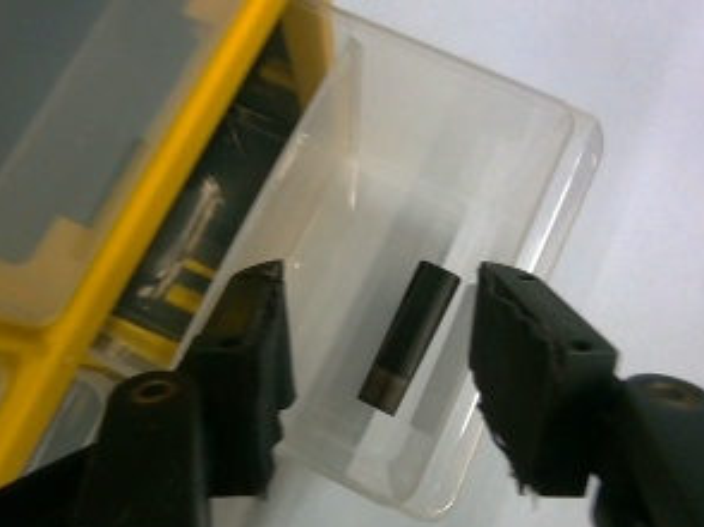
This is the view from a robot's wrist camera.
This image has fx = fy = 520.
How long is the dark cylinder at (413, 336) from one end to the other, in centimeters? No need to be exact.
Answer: 6cm
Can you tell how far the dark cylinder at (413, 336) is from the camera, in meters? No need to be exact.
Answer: 0.20m
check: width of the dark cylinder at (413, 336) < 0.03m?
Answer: Yes
